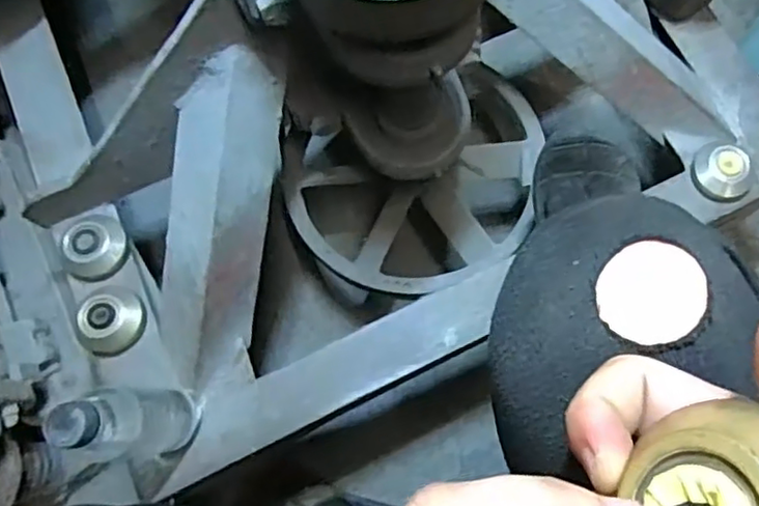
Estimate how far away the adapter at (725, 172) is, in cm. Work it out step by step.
Endpoints: (691, 173), (752, 173)
True size ≈ 6.2 cm
Size in the image = 752 - 691 = 61 px
Focal length ≈ 650 px
Depth = focal length · true size / size in the image = 650 · 6.2 / 61 = 66.1 cm
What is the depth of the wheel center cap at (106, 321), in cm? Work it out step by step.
Endpoints: (75, 321), (146, 321)
True size ≈ 6.6 cm
Size in the image = 146 - 75 = 71 px
Depth = focal length · true size / size in the image = 650 · 6.6 / 71 = 60.4 cm
